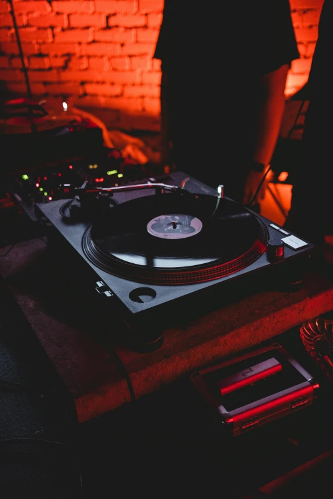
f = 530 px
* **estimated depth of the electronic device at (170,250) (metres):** 0.93
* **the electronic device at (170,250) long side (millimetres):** 455
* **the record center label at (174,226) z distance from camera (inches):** 39
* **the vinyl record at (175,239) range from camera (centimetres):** 95
